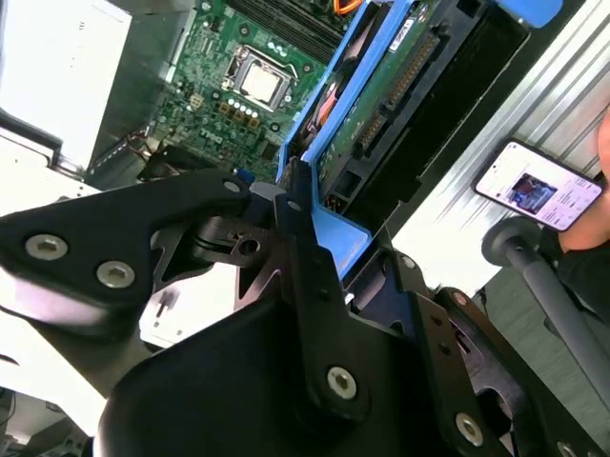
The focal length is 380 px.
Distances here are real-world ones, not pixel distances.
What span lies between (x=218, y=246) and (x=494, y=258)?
1.748 feet

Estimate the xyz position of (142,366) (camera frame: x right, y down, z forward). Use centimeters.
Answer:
(-2.6, 2.3, 6.2)

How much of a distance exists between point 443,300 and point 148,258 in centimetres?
9.2

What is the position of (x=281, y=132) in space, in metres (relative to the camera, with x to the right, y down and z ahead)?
(-0.026, -0.109, 0.444)

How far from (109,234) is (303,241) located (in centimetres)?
4.6

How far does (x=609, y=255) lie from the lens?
0.556 meters

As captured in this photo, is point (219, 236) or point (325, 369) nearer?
point (325, 369)

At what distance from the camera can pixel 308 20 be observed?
376mm

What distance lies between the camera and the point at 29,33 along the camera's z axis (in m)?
0.264

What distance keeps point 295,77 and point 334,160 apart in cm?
30.1

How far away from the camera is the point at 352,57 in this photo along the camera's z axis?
0.187 meters

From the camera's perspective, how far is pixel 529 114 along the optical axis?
1.470ft

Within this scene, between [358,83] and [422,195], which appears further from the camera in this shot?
[422,195]

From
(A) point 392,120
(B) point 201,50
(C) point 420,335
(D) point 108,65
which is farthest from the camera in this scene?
(B) point 201,50

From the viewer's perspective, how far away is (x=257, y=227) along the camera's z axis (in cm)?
11.1

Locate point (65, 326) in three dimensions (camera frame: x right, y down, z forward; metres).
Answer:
(-0.042, 0.018, 0.066)

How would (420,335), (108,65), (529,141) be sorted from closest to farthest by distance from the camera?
(420,335) → (108,65) → (529,141)

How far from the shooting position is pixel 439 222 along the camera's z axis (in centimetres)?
52.4

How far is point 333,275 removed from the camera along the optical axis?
9.4cm

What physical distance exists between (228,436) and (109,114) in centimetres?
31.5

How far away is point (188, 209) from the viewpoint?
0.094m

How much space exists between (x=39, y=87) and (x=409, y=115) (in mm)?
293
